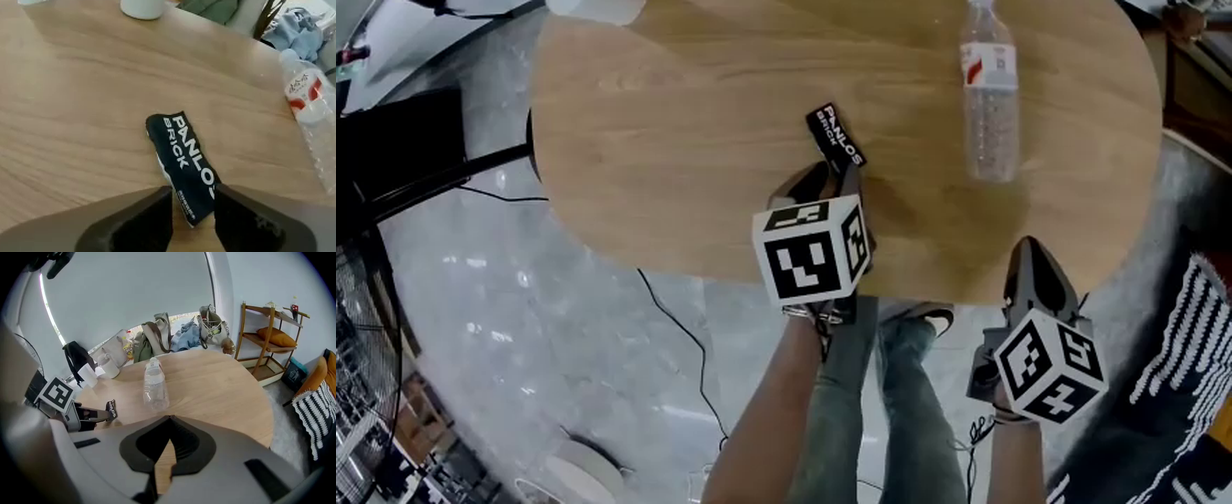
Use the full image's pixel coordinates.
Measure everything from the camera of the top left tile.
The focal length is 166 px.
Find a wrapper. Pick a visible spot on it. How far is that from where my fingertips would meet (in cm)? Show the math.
Where the fingertips would meet: at (202, 184), depth: about 11.0 cm
Wrapper: at (183, 164), depth: about 12.3 cm
Forward = object depth - fingertip depth = 12.3 - 11.0 = 1.3 cm
Right of the fingertips: about -1.3 cm
Down from the fingertips: about -1.0 cm
Total distance = sqrt(forward^2 + right^2 + down^2) = sqrt(1.3^2 + (-1.3)^2 + (-1.0)^2) = 2.1 cm
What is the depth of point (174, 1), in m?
0.441
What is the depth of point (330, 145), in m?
0.159
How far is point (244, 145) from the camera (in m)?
0.160
